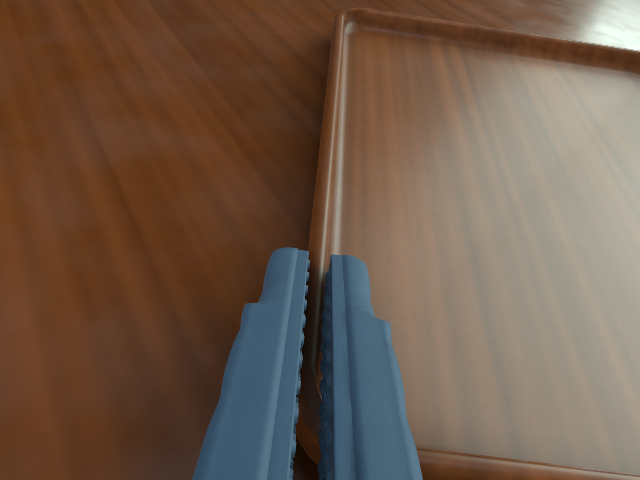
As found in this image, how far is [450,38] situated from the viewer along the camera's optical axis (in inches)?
13.78

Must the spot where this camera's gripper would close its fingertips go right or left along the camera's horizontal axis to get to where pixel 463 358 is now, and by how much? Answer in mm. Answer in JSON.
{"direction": "right", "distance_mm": 44}

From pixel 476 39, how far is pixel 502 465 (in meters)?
0.294

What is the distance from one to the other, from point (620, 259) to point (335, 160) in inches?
4.63

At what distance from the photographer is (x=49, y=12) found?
1.066ft

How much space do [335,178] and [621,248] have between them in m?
0.116

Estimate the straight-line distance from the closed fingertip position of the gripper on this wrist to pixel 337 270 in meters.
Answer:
0.016

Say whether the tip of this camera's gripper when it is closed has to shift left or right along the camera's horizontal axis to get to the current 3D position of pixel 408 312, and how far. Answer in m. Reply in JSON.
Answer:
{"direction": "right", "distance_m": 0.029}

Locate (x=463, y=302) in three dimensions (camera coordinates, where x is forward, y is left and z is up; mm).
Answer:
(181, -48, -21)

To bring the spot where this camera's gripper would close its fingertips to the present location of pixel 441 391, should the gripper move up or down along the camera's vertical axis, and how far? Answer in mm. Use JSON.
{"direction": "down", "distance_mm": 32}

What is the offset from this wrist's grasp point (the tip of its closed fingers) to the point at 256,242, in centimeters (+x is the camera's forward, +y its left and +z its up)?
(3.2, 2.2, 1.0)

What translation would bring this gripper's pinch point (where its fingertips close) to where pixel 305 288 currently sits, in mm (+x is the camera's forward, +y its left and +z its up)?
(-26, 3, -1)

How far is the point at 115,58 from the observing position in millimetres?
292

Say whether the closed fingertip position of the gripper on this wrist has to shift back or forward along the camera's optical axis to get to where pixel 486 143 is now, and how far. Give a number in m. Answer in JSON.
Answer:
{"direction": "forward", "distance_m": 0.093}

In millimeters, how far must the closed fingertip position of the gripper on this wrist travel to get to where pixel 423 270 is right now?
43

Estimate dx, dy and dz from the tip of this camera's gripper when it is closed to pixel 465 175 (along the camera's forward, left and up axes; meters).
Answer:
(0.070, -0.065, 0.039)

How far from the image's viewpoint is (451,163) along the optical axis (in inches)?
9.60

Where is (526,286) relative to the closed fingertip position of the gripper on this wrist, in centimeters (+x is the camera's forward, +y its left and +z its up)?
(2.2, -7.3, -0.5)

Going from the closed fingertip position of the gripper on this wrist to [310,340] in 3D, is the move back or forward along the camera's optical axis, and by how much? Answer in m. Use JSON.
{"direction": "back", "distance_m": 0.022}

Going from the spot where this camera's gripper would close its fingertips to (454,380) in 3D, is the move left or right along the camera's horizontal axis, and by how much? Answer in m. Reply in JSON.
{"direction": "right", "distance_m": 0.040}
